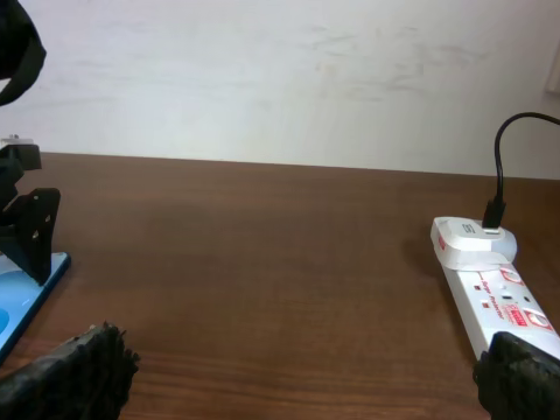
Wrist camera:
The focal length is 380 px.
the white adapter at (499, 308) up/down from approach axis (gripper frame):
down by 5.3 inches
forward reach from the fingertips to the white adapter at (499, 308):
7.1 inches
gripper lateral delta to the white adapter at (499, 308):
right by 6.2 inches
